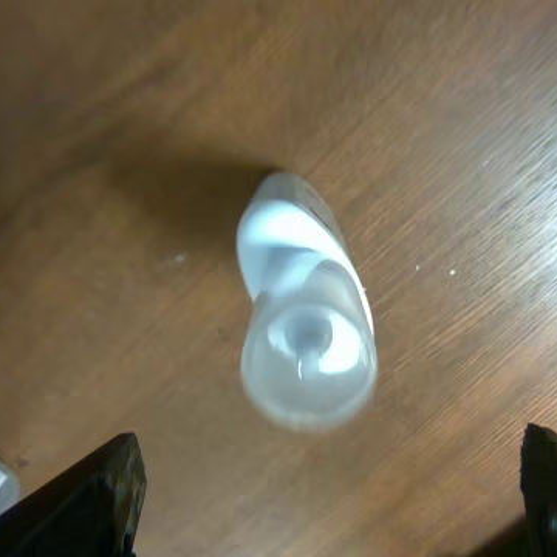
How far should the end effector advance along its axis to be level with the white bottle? 4.4 cm.
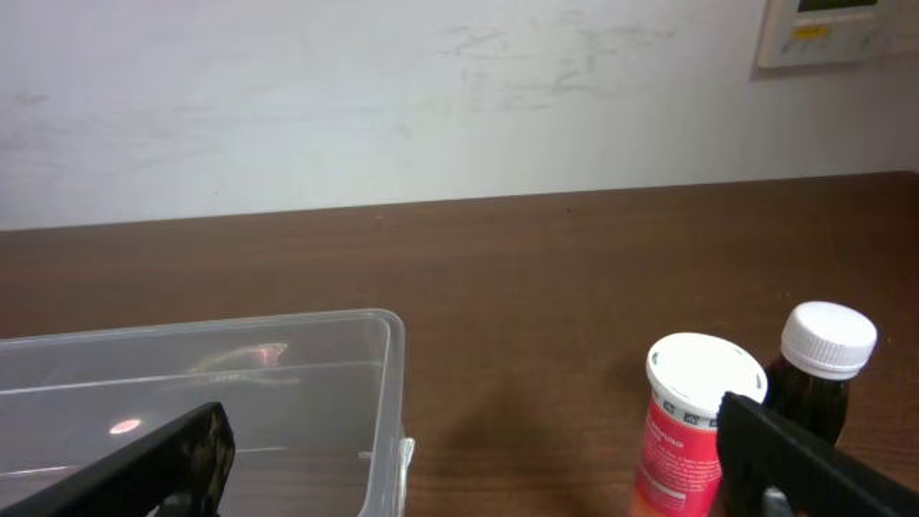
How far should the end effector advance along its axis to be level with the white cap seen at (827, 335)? 9.0 cm.
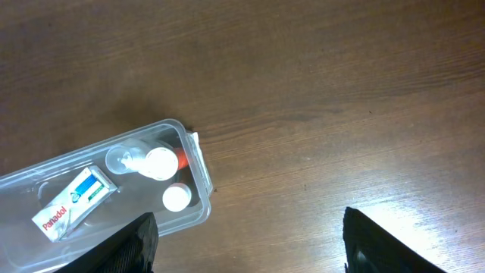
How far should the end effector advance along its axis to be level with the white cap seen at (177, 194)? 15.5 cm.
